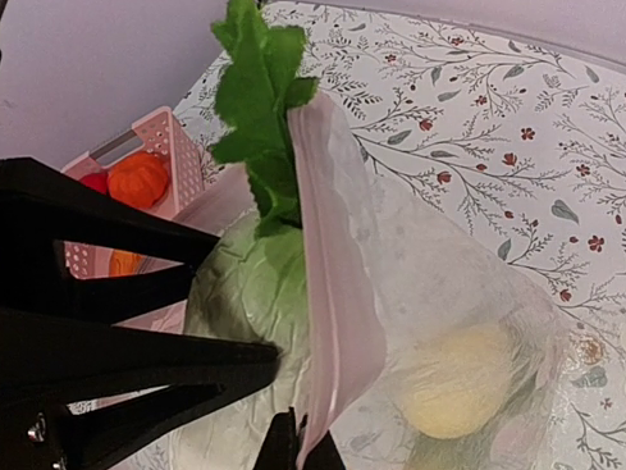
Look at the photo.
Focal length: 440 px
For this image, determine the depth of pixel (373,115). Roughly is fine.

Pixel (373,115) sits about 51 centimeters away.

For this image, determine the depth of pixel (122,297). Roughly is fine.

Pixel (122,297) sits about 14 centimeters away.

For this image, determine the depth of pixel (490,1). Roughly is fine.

Pixel (490,1) sits about 48 centimeters away.

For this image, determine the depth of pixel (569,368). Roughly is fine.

Pixel (569,368) sits about 32 centimeters away.

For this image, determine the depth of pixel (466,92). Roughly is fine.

Pixel (466,92) sits about 48 centimeters away.

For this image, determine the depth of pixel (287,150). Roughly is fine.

Pixel (287,150) sits about 11 centimeters away.

